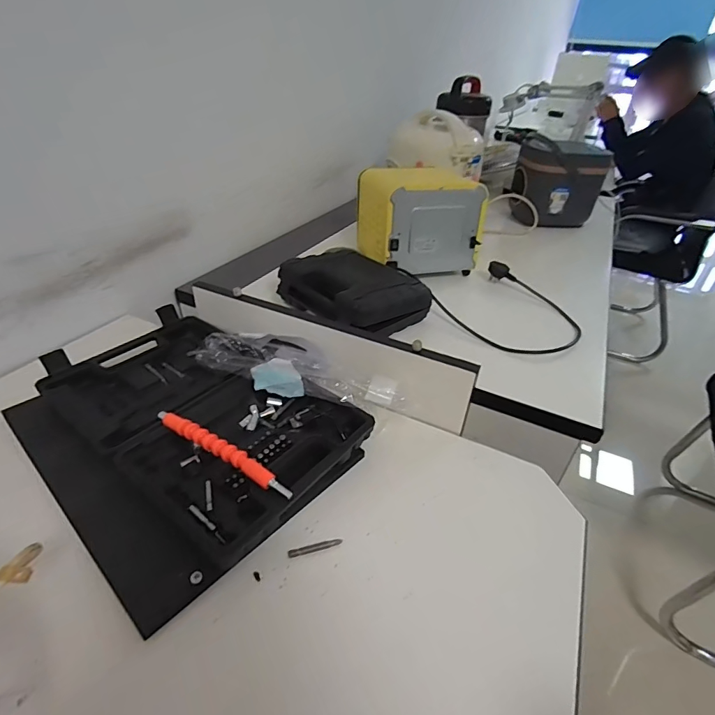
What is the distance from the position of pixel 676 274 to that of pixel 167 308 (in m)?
1.887

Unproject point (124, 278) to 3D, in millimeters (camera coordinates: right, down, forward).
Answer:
(-365, -123, 664)

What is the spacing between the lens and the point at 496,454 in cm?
47.5

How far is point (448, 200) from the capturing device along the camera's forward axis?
28.41 inches

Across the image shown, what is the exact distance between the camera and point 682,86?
1.481 meters

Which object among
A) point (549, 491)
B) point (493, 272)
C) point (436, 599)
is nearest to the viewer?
point (436, 599)

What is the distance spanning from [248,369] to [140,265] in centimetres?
31.7

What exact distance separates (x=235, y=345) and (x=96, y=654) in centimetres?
30.6

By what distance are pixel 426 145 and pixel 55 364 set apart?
82.4cm

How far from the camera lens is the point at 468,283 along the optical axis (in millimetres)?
833

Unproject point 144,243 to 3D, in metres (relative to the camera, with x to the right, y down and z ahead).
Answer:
(-0.340, -0.182, 0.675)

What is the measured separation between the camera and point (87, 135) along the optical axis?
1.916 ft

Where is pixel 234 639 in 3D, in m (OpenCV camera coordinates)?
(-0.094, 0.216, 0.324)

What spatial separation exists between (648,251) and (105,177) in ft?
6.158

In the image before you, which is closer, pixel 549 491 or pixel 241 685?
pixel 241 685

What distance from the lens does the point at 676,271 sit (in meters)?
1.663

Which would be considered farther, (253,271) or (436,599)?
(253,271)

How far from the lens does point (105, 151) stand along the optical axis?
0.605 m

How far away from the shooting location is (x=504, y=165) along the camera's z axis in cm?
137.6

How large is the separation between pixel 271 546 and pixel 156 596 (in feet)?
0.306

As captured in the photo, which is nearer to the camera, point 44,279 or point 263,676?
point 263,676

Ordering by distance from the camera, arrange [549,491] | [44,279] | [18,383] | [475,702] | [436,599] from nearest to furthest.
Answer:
[475,702], [436,599], [549,491], [18,383], [44,279]

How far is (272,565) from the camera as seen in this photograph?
0.362 m
